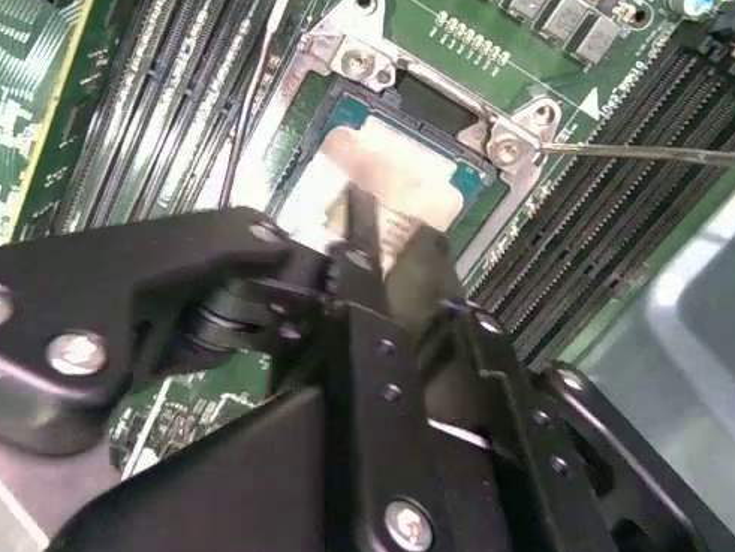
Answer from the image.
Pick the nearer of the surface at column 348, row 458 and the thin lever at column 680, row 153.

the surface at column 348, row 458

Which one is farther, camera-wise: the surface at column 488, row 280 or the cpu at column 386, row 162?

the surface at column 488, row 280

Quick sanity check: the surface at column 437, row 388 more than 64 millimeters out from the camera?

yes

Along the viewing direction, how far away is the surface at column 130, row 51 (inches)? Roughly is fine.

6 inches

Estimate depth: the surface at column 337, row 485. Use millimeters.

67 millimeters

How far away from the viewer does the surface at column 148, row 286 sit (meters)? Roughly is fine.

0.08 meters

